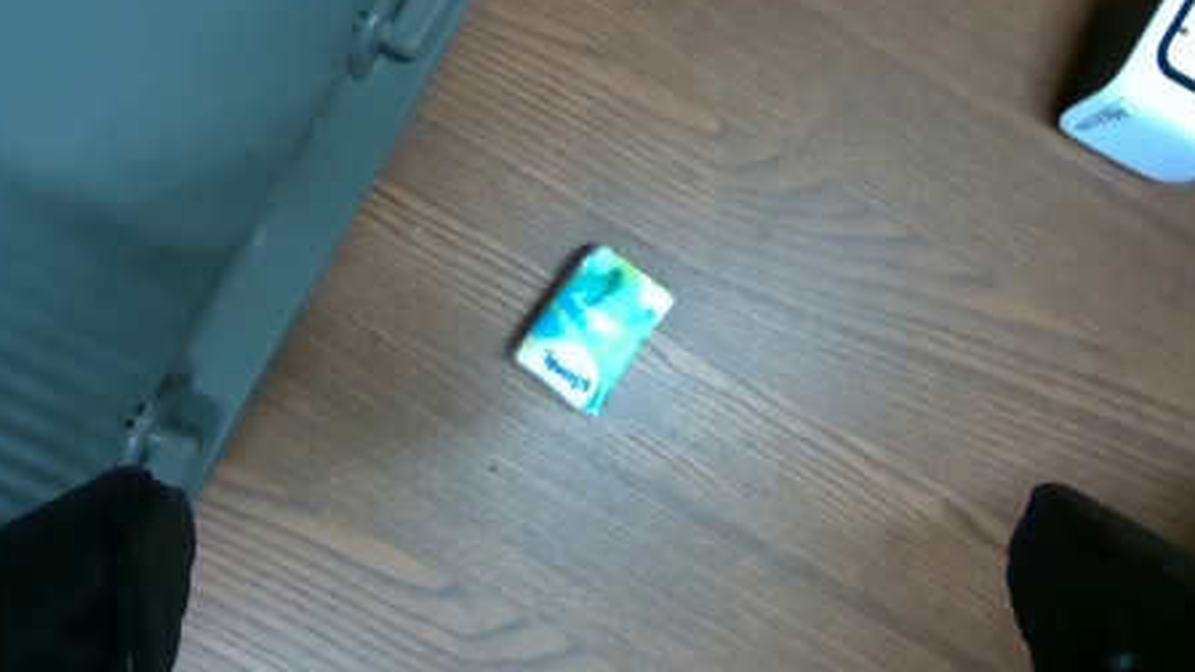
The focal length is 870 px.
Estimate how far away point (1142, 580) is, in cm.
7.4
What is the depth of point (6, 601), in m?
0.070
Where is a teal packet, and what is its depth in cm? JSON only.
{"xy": [577, 348], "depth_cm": 43.2}
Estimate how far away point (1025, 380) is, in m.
0.500
